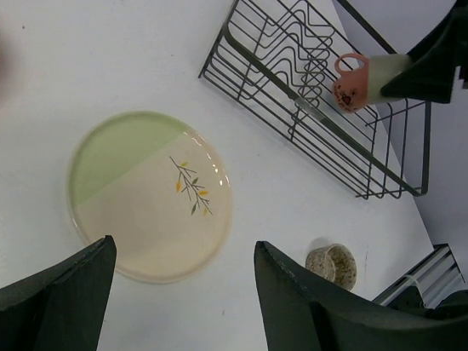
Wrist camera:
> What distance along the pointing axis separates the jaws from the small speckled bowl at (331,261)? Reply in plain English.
Along the gripper's pointing direction, the small speckled bowl at (331,261) lies ahead of the fingertips by 18.9 centimeters.
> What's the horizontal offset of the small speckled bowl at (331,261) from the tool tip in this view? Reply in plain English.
The horizontal offset in the image from the tool tip to the small speckled bowl at (331,261) is 21.6 centimeters right.
